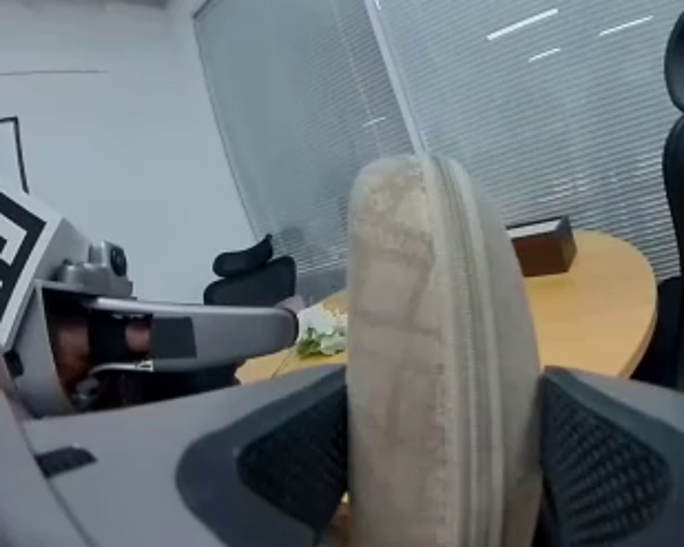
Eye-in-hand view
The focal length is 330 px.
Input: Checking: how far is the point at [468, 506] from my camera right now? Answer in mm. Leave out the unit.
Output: 70
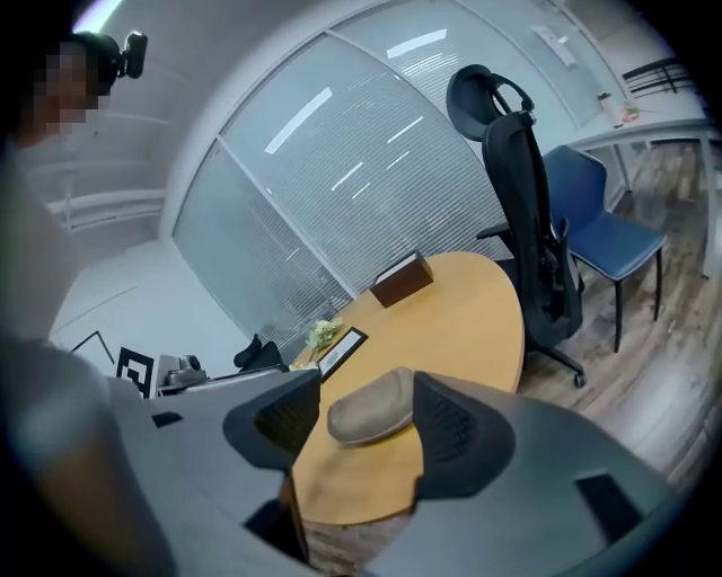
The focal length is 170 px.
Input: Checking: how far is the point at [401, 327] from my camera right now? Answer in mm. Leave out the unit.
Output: 439
